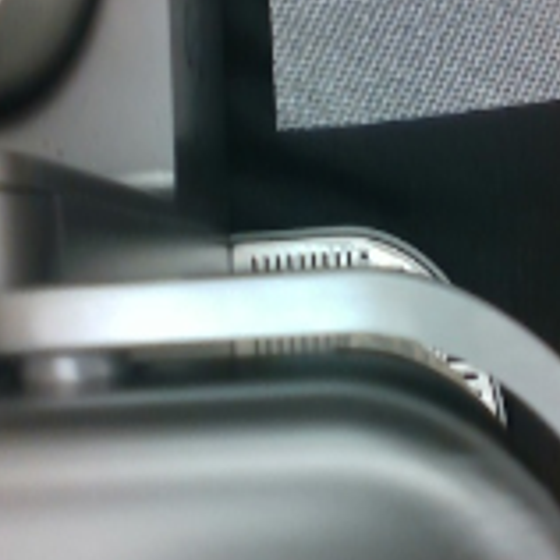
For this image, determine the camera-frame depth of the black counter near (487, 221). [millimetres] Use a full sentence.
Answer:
Seen from the camera, the black counter near (487, 221) lies at a depth of 426 millimetres.
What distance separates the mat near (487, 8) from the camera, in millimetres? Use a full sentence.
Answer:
In this image, the depth of the mat near (487, 8) is roughly 427 millimetres.
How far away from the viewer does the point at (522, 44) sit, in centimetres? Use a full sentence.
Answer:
Relative to the camera, the point at (522, 44) sits at a depth of 42.5 centimetres.
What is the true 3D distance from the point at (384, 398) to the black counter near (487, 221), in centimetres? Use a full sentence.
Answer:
In the real scene, the point at (384, 398) and the black counter near (487, 221) are separated by 30.5 centimetres, point to point.
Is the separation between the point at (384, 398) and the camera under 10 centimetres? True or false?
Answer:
False
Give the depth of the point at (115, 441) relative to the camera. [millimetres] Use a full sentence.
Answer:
The distance from the camera to the point at (115, 441) is 137 millimetres.
